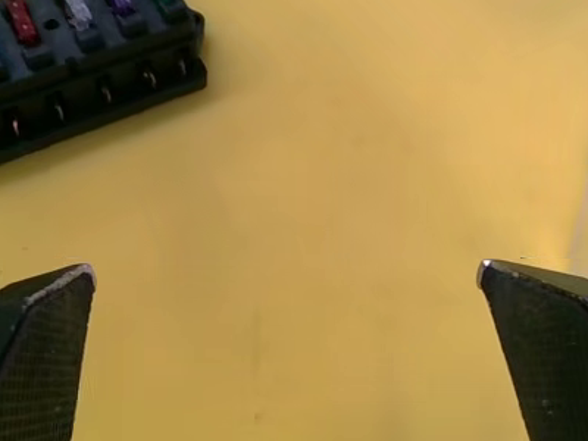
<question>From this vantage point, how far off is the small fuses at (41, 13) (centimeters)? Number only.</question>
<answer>18.2</answer>
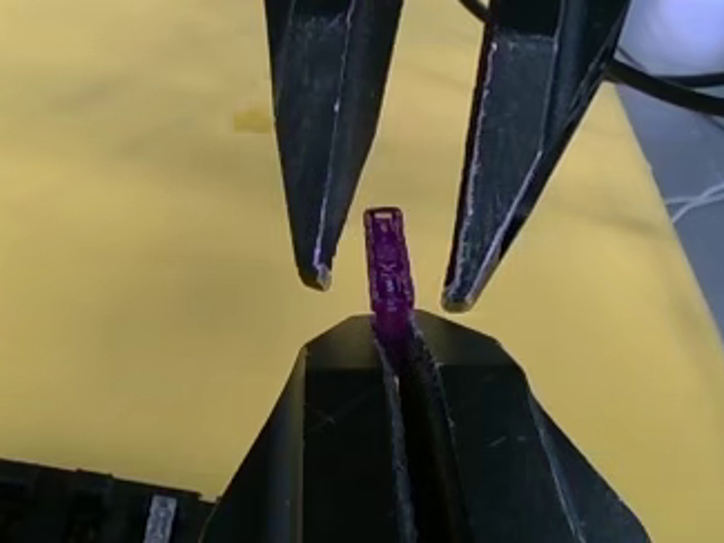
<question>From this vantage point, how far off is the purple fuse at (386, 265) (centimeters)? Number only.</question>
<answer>9.2</answer>
